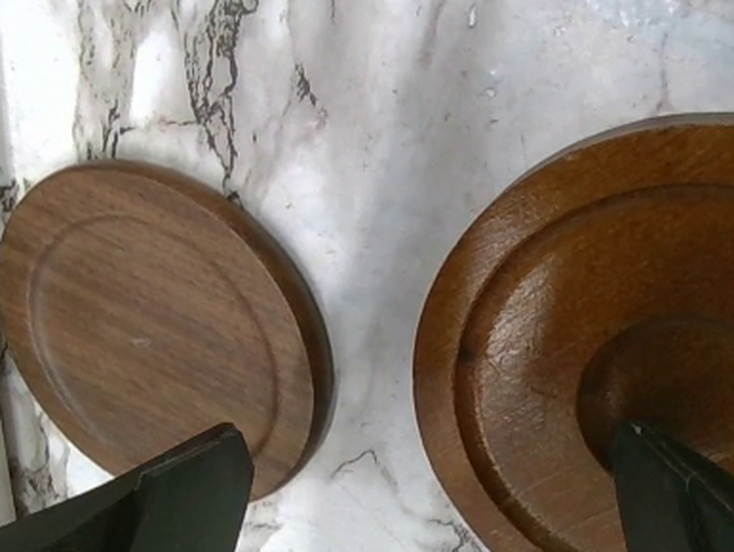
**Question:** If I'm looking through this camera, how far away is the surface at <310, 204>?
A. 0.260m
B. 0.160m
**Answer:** B

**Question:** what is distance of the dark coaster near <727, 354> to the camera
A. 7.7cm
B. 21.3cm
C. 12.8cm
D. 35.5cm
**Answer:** C

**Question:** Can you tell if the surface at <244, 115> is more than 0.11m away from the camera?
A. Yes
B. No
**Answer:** A

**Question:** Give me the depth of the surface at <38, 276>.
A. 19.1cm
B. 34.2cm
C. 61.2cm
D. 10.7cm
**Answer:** A

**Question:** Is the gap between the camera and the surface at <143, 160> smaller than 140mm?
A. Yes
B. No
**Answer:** B

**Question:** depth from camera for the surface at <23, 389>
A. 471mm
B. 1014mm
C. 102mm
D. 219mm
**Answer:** D

